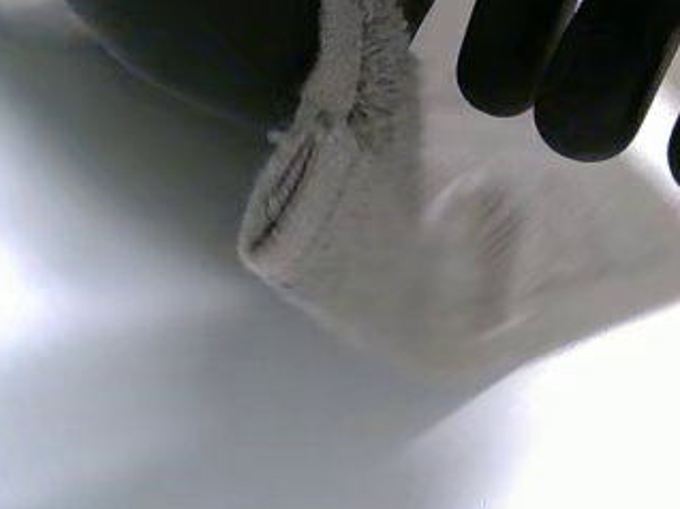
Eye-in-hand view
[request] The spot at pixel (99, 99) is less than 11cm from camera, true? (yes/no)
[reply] No
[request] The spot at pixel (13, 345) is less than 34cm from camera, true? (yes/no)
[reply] Yes
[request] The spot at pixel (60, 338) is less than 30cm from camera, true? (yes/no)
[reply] Yes
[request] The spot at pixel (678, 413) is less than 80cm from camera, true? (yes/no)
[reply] Yes
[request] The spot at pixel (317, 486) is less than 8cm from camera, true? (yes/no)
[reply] No
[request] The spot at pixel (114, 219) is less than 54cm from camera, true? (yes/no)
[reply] Yes
